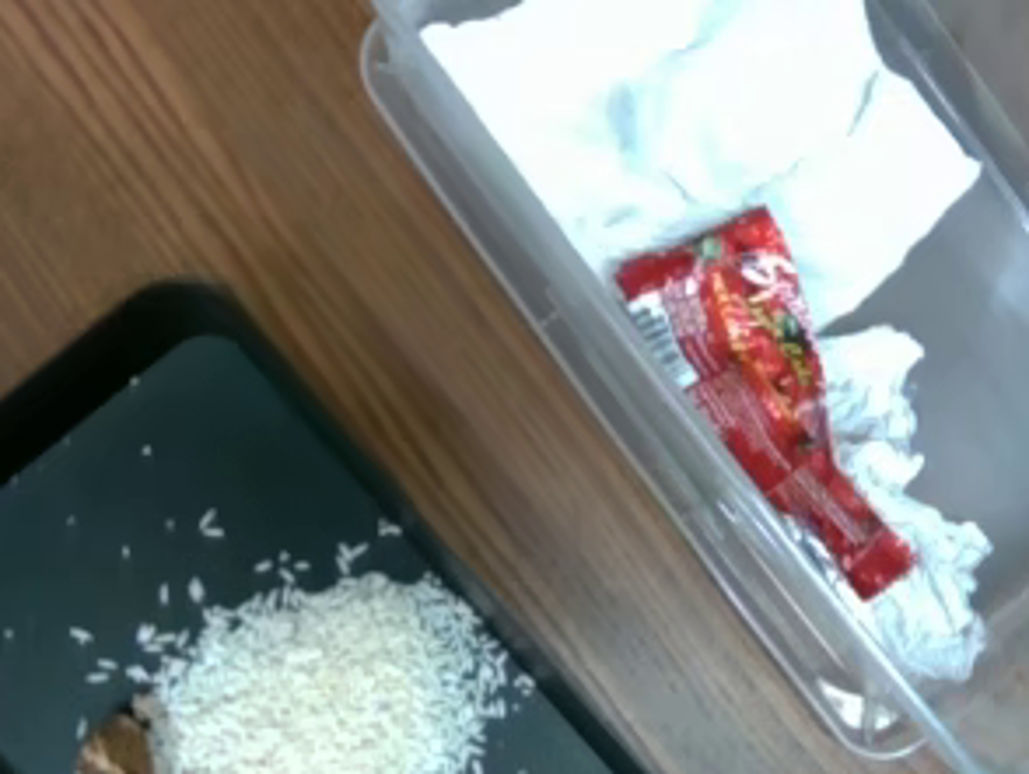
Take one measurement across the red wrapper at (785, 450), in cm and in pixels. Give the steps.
True size ≈ 11.8 cm
Opposite edges: (693, 242), (836, 566)
Apparent size = √((836 − 693)² + (566 − 242)²) = 354 px
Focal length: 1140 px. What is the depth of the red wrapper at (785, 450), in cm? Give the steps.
Depth = focal length × true size / apparent size = 1140 × 11.8 / 354 = 38.0 cm
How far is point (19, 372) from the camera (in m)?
0.377
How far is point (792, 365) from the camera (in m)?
0.379
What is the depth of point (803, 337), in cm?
38.2
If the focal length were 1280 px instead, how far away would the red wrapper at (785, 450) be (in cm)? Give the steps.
Depth = focal length × true size / apparent size = 1280 × 11.8 / 354 = 42.7 cm
